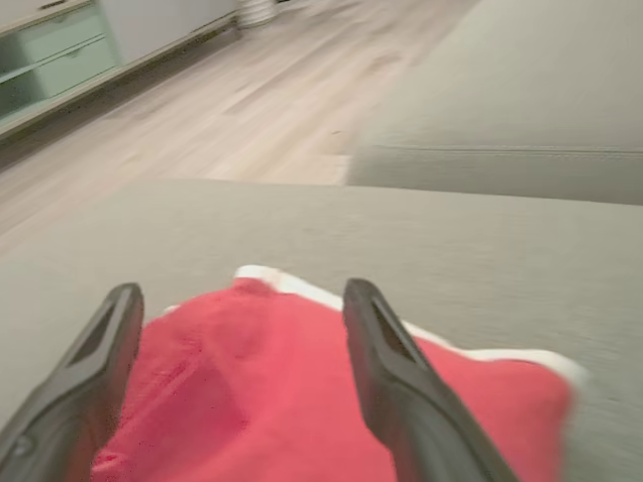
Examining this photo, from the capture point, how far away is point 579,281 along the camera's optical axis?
0.899 ft

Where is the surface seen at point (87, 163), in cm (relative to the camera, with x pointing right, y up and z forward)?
(-87.5, 29.4, 176.5)

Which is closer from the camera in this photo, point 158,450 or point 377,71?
point 158,450

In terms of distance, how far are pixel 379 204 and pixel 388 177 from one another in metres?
0.191

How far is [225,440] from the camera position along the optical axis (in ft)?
0.511

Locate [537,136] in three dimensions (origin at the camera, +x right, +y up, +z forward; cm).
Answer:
(20.1, 9.8, 51.1)

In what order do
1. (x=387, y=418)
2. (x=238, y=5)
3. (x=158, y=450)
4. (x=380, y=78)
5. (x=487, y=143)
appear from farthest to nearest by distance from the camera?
(x=238, y=5) → (x=380, y=78) → (x=487, y=143) → (x=158, y=450) → (x=387, y=418)

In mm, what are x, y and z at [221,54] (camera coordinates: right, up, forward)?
(-575, 1073, 2842)

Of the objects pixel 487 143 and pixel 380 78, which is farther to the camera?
pixel 380 78

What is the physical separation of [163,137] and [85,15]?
850 millimetres

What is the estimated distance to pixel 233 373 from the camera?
0.171 metres

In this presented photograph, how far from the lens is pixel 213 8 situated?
2875 millimetres

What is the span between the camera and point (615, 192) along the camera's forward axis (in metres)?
0.478

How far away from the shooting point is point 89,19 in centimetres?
216.8

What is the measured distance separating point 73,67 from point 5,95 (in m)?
0.323

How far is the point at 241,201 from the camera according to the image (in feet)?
1.452

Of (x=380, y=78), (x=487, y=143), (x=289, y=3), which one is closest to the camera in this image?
(x=487, y=143)

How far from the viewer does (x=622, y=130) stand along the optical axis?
0.484 m

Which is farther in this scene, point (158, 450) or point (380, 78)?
point (380, 78)

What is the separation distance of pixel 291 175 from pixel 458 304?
1.079 m

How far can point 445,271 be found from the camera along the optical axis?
0.300m

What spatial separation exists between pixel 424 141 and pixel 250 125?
1262mm

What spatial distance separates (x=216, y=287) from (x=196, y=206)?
15.5 centimetres
